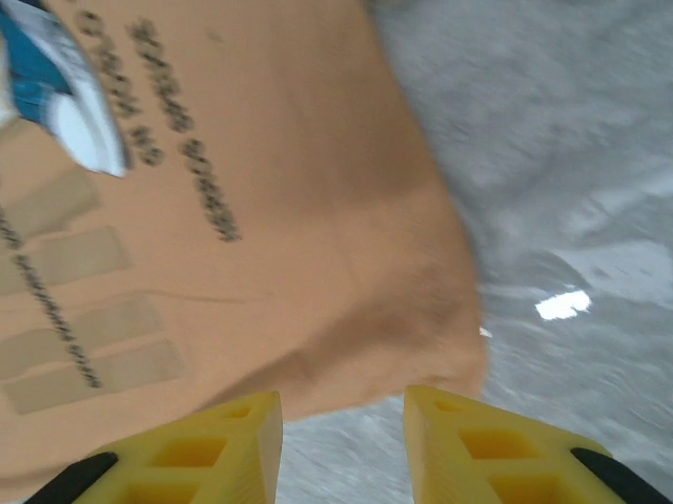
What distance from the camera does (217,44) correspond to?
130mm

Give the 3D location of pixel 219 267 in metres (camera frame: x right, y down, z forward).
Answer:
(-0.044, 0.005, 0.153)

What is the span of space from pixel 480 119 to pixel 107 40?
124 mm

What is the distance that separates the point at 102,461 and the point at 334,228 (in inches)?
3.71

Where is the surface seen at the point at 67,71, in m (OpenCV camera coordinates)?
(-0.094, -0.063, 0.141)

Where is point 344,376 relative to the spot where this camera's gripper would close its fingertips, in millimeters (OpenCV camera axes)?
(1, 11, 62)

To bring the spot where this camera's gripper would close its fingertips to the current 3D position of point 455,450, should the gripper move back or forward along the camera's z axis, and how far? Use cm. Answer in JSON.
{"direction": "back", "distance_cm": 3.0}

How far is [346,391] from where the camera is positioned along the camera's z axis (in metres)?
0.157

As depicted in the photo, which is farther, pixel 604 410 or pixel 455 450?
pixel 604 410

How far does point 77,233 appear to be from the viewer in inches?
6.29

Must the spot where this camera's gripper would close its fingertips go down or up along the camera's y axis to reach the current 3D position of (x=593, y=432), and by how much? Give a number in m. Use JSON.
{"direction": "down", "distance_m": 0.028}

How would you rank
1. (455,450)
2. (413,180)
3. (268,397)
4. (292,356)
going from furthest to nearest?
(292,356) → (413,180) → (268,397) → (455,450)

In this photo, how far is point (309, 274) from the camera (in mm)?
147

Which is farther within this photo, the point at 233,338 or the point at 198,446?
the point at 233,338

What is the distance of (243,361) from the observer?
6.39 inches

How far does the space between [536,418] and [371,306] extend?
0.073m

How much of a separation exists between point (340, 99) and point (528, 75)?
2.16 inches

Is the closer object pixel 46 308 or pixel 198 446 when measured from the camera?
pixel 198 446

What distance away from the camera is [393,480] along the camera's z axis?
6.55 inches

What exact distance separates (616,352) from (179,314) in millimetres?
158

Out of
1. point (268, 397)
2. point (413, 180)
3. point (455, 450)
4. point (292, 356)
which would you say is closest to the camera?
point (455, 450)

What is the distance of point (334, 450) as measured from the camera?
0.549 ft

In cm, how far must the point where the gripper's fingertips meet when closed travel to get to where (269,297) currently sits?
6.7

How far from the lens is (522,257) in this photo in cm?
13.2

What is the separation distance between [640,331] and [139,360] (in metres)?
0.188

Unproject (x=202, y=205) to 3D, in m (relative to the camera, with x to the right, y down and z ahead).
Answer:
(-0.048, -0.017, 0.147)

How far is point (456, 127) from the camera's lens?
0.124 metres
